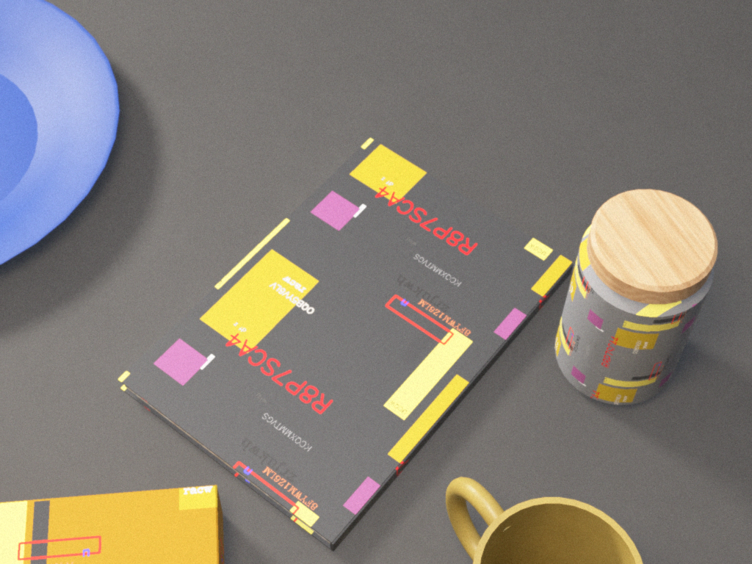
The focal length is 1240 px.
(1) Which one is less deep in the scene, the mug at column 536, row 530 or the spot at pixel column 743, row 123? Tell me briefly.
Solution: The mug at column 536, row 530.
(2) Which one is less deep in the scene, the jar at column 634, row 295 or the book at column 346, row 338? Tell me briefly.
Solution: The jar.
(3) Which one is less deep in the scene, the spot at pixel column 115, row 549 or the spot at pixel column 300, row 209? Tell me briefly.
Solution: The spot at pixel column 115, row 549.
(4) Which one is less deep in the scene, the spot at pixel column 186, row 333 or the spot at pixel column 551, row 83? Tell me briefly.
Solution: The spot at pixel column 186, row 333.
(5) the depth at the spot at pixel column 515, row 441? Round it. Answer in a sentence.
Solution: It's 0.67 m away.
